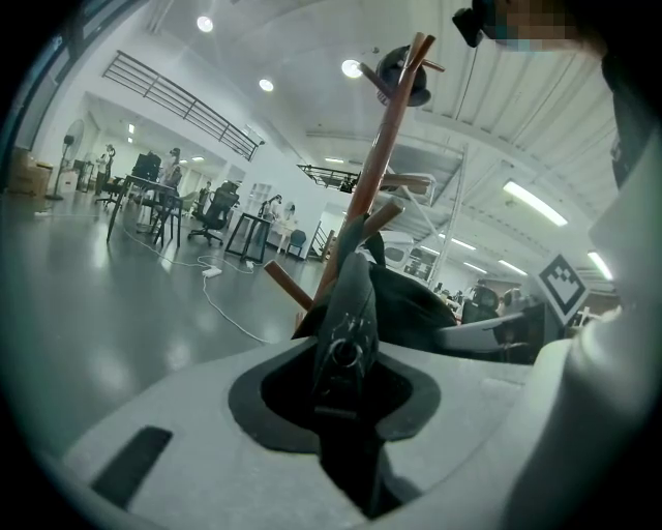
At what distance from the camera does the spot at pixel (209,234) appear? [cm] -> About 240 cm.
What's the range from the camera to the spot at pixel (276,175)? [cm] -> About 465 cm.
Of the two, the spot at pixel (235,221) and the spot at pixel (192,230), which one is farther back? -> The spot at pixel (235,221).
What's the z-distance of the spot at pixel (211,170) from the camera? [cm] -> About 412 cm.
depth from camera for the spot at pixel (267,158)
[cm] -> About 479 cm.
